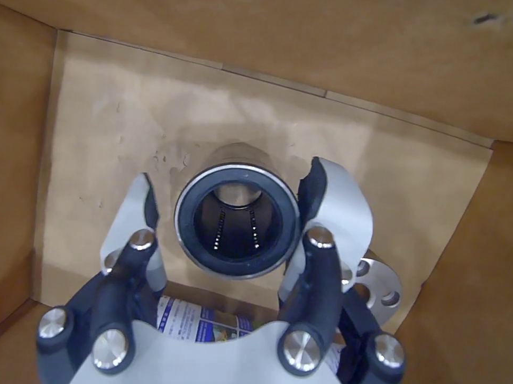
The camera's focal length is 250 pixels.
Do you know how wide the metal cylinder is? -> A grasp on the metal cylinder requires a jaw opening of about 4.9 centimetres.
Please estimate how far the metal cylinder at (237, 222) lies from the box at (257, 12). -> The estimated distance from the box to the metal cylinder is 9.2 centimetres.
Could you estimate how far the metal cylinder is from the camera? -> In camera coordinates, the metal cylinder has a depth of 12.8 centimetres.
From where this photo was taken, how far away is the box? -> From the lens, the box is about 6.7 centimetres away.
